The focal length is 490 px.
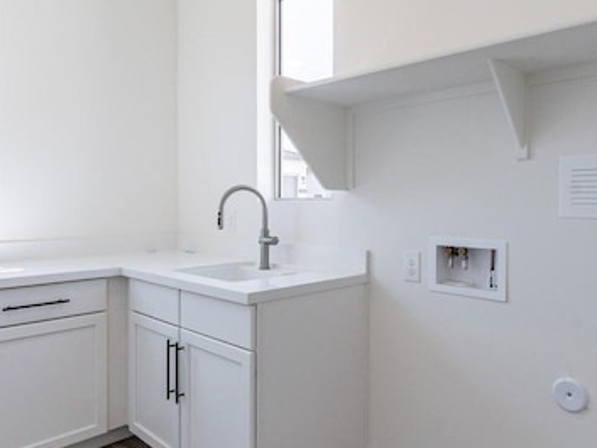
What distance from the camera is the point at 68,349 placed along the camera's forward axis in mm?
2259

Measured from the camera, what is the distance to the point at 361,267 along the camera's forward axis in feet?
6.74

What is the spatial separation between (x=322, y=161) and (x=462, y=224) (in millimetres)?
628

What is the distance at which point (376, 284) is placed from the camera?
202 cm

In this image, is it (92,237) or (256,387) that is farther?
(92,237)

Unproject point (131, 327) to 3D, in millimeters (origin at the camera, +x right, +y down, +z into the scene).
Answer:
(-750, 466, 2376)

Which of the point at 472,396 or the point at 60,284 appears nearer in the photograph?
the point at 472,396

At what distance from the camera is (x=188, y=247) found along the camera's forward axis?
10.2ft

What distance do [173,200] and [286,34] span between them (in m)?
1.29

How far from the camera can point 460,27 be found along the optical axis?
67.8 inches

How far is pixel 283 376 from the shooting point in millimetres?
1753

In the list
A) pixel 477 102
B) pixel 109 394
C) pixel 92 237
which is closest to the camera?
pixel 477 102

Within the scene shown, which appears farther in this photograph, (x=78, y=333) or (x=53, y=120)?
(x=53, y=120)

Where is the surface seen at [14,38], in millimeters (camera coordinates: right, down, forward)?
(-1421, -949, 2628)

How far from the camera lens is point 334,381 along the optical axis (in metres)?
1.93

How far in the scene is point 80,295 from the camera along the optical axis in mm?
2287

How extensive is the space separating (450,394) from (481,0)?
55.9 inches

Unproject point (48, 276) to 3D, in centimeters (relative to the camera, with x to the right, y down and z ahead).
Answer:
(-102, 21, 217)

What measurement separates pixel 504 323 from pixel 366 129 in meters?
0.93

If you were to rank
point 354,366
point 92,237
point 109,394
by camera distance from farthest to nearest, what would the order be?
point 92,237, point 109,394, point 354,366

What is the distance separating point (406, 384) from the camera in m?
1.93

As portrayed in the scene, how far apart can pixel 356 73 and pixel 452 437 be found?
1.34 m

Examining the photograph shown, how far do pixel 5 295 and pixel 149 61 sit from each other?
1.64 metres
